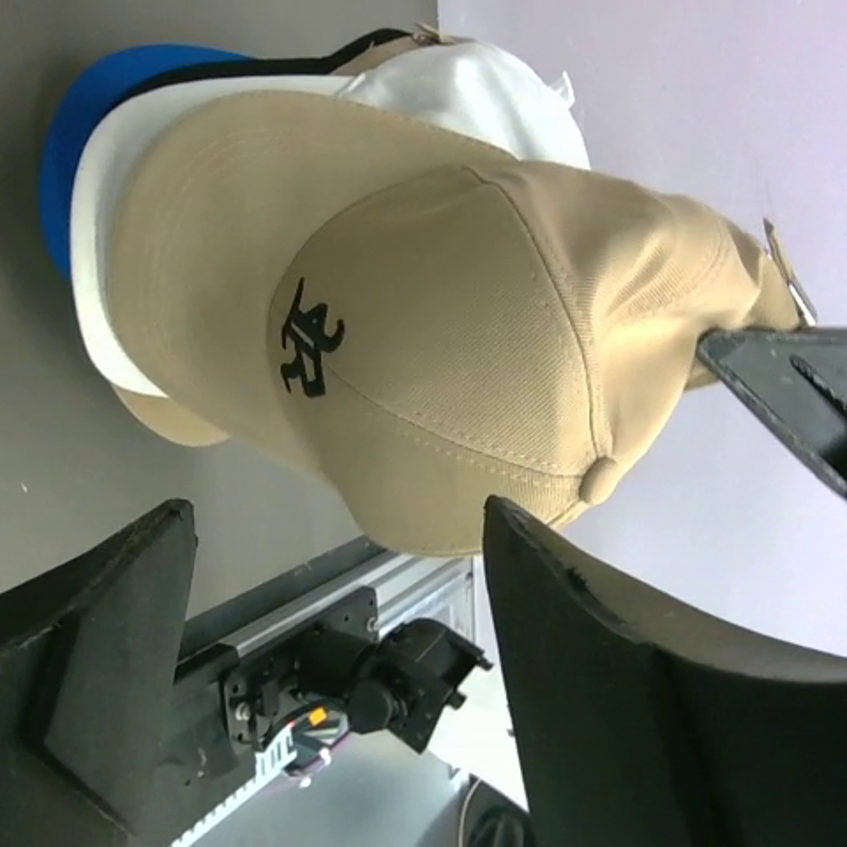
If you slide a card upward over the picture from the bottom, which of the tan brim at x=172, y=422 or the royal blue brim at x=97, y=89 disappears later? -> The royal blue brim
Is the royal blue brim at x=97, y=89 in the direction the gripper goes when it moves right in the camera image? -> No
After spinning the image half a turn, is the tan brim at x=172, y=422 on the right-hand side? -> Yes
